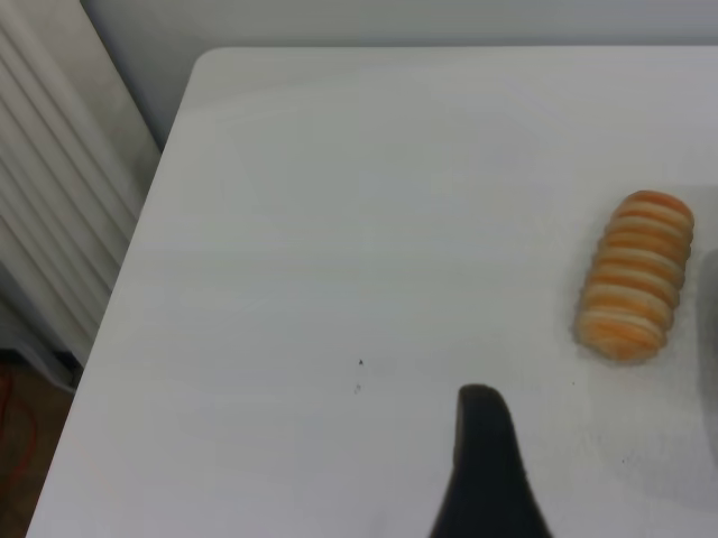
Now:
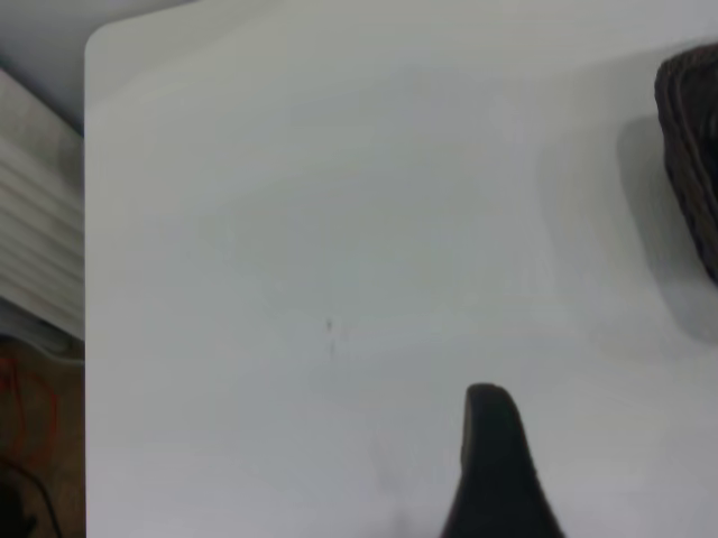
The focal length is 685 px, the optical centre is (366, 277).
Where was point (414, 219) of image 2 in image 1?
[478, 276]
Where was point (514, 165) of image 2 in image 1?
[594, 249]
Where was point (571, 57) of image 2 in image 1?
[670, 166]
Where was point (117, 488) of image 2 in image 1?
[84, 473]
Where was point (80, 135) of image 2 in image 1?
[160, 151]
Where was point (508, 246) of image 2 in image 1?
[573, 325]
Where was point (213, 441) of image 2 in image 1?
[204, 449]
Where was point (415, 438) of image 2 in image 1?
[428, 502]
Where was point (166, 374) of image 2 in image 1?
[176, 368]
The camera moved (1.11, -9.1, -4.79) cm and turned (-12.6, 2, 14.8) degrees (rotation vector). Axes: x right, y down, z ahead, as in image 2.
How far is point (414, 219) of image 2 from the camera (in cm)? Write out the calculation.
Match in image 1: (478, 276)
Lens distortion: small
Corrected for the turn = (478, 276) rotated by (12.6, -2, -14.8) degrees = (433, 98)
Disparity in y = 98 − 219 = -121 px
Pixels from centre = 98 − 277 = -179 px
Depth = (focal length × move down − pixels from centre × move ahead) ÷ disparity = (685 × (-9.1) − (-179) × (-4.79)) ÷ (-121) = (-6233.5 − 857.41) ÷ (-121) = -7090.91 ÷ (-121) = 58.6 cm
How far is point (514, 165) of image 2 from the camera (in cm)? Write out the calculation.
Match in image 1: (594, 249)
Lens distortion: small
Corrected for the turn = (594, 249) rotated by (12.6, -2, -14.8) degrees = (542, 40)
Disparity in y = 40 − 165 = -125 px
Pixels from centre = 40 − 277 = -237 px
Depth = (focal length × move down − pixels from centre × move ahead) ÷ disparity = (685 × (-9.1) − (-237) × (-4.79)) ÷ (-125) = (-6233.5 − 1135.23) ÷ (-125) = -7368.73 ÷ (-125) = 58.9 cm
